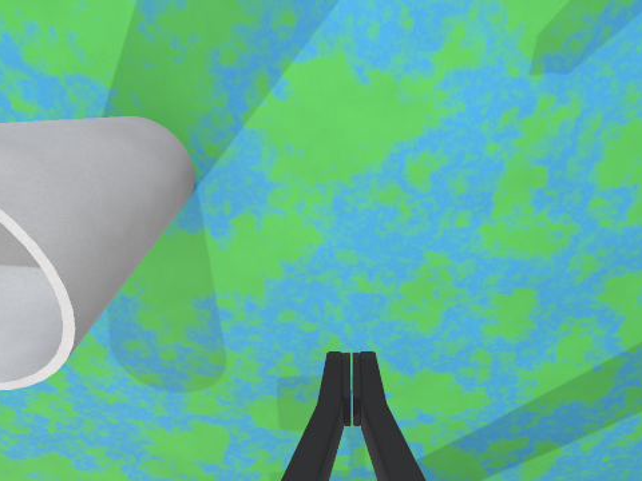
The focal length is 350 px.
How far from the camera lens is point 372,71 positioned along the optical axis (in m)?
0.155

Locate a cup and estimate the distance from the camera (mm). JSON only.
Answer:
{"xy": [62, 217], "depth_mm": 91}

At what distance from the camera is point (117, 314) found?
232 millimetres

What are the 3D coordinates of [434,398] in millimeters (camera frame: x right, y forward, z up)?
(84, 250, -116)

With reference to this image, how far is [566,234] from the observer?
0.183m

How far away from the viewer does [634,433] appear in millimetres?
253

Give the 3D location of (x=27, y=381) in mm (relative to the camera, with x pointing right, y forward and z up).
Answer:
(-84, 104, -41)

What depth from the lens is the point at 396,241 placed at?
19.3 cm

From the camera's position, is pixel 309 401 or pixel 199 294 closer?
pixel 199 294

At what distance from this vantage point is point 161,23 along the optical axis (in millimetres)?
153

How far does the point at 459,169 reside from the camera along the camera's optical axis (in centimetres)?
17.2

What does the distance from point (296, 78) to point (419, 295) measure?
5.47 inches

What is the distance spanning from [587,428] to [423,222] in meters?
0.223

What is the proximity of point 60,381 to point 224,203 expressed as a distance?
0.202m

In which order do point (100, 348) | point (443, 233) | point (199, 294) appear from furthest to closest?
point (100, 348) > point (199, 294) > point (443, 233)

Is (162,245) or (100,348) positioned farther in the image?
(100,348)

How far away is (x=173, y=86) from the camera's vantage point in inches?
6.48

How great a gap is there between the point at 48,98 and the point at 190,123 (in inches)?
2.64
